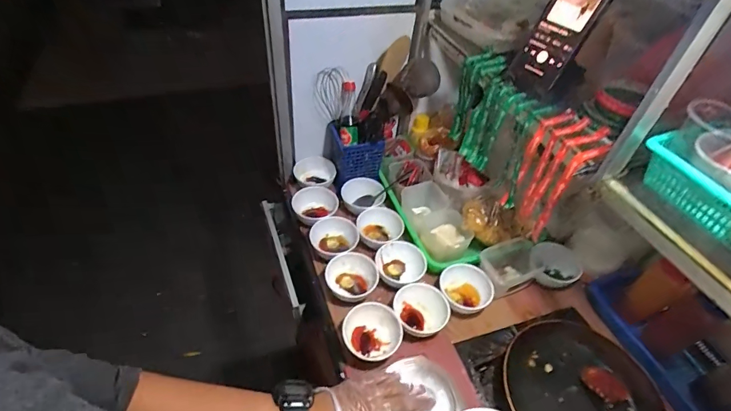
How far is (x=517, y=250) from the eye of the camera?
0.782 meters

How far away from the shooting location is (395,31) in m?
0.865

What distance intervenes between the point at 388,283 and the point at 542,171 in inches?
12.83

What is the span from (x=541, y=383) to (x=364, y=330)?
298 mm

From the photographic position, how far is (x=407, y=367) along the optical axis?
23.76 inches

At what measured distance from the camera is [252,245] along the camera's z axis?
3.677 ft

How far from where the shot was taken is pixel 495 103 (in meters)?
0.622

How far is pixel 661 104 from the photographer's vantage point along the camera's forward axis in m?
0.398

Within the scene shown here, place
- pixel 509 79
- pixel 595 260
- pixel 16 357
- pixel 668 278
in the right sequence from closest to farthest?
pixel 16 357
pixel 509 79
pixel 668 278
pixel 595 260

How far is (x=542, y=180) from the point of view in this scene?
22.34 inches

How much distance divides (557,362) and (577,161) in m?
0.358

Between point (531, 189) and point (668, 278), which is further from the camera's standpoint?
point (668, 278)

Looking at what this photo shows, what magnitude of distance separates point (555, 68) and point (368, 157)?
0.415 meters

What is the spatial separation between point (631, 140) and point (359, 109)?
1.736 ft

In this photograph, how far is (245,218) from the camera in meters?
1.088

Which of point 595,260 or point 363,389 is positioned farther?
point 595,260

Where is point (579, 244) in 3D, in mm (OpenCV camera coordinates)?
(438, 80, 808)

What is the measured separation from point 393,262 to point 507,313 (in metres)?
0.239

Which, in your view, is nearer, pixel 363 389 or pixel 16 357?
pixel 16 357

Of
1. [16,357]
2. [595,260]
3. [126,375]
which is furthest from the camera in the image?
[595,260]

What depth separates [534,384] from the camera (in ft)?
2.105

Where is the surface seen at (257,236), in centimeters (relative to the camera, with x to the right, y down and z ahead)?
(-30.1, 8.6, 110.8)

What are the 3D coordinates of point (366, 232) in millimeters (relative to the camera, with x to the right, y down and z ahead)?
(3, 57, 843)
